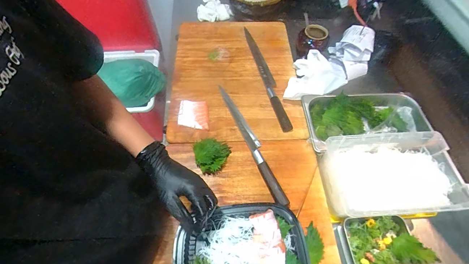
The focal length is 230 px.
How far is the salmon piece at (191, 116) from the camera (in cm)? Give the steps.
Opposite edges: (177, 115), (208, 115)
Actual span across the view ≈ 8.3 cm
Span in pixels = 208 - 177 = 31 px
Depth = focal length × actual span / span in pixels = 230 × 8.3 / 31 = 61.6 cm
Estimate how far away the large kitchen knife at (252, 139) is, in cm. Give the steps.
Opposite edges: (222, 87), (281, 205)
Actual span across the view ≈ 33.7 cm
Span in pixels = √((281 - 222)² + (205 - 87)²) = 132 px
Depth = focal length × actual span / span in pixels = 230 × 33.7 / 132 = 58.7 cm
